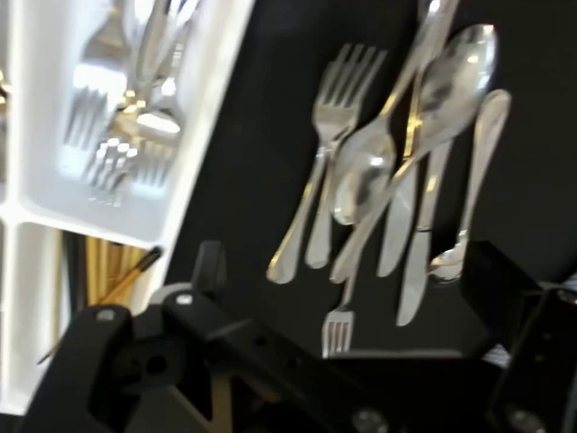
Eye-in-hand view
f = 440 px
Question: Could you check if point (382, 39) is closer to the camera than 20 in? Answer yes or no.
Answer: Yes

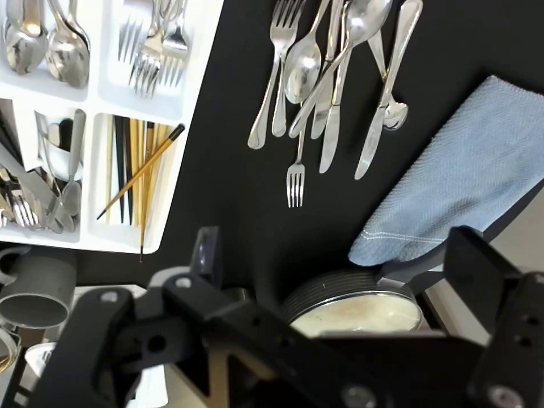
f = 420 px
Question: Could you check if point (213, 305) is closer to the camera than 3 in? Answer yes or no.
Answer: No

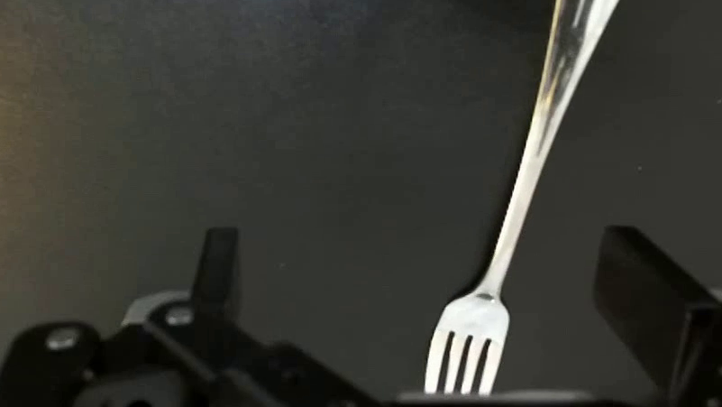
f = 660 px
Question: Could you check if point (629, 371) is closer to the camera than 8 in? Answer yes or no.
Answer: No

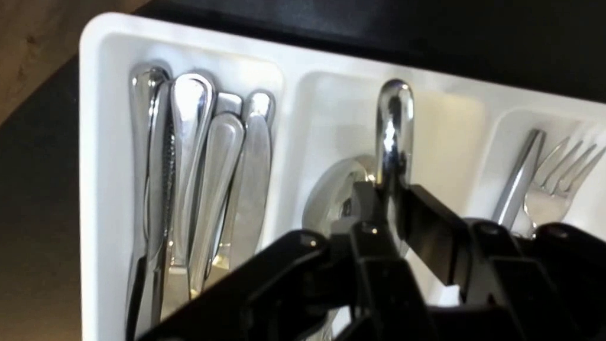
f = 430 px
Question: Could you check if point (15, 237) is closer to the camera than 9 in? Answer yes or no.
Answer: No

